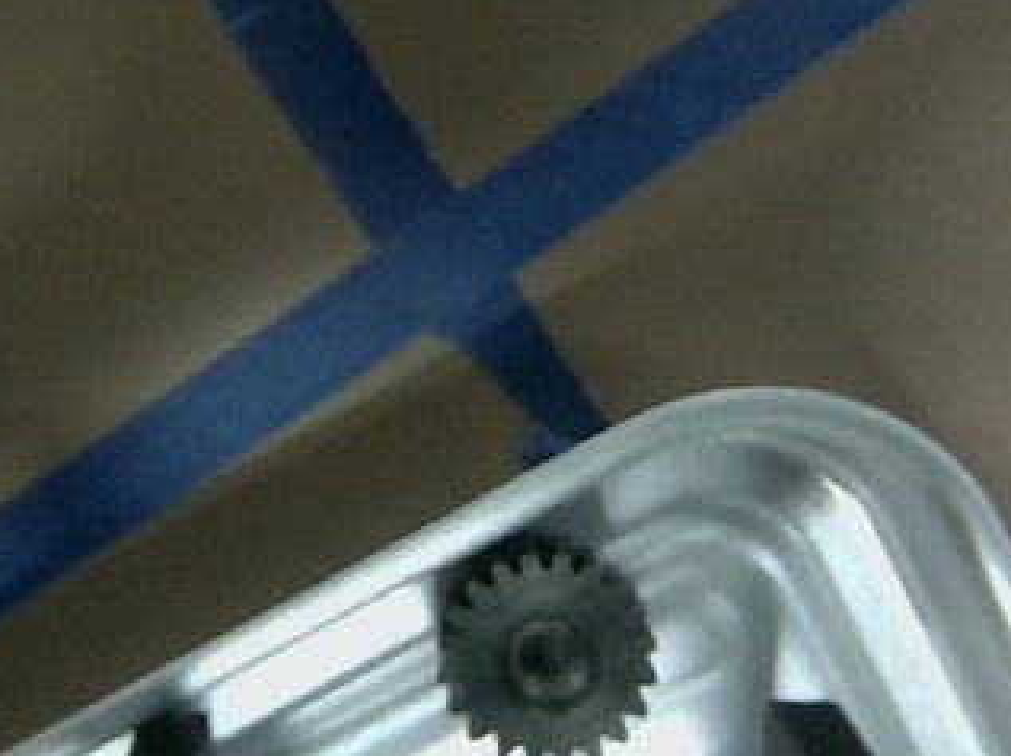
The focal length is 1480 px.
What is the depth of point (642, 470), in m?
0.157
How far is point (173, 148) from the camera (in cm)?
15.0
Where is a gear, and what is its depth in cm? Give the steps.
Pixel: (543, 630)
Opposite edges: (546, 540), (546, 754)
Size in the image = 754 - 540 = 214 px
Physical size ~ 2.1 cm
Distance = focal length * physical size / size in the image = 1480 * 2.1 / 214 = 14.5 cm
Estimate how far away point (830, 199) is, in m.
0.156
